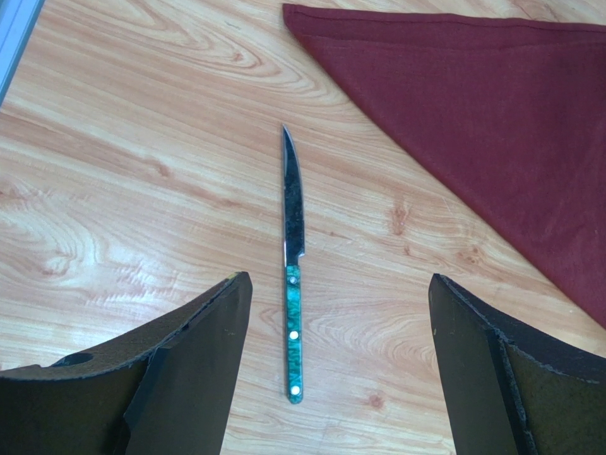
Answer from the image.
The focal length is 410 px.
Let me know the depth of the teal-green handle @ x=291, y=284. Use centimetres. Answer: Roughly 35 cm
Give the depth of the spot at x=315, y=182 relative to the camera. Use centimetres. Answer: Roughly 37 cm
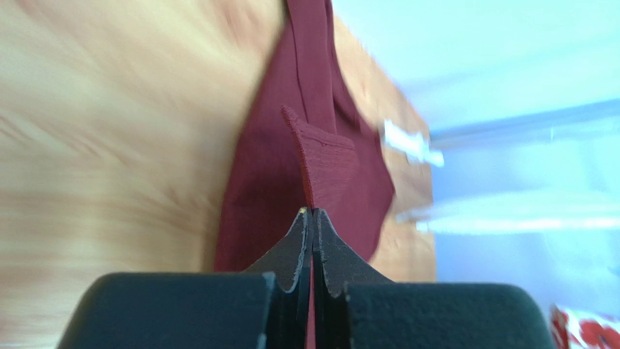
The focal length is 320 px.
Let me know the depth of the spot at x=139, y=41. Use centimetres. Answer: Roughly 22 cm
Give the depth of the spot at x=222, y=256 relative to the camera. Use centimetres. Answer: Roughly 25 cm
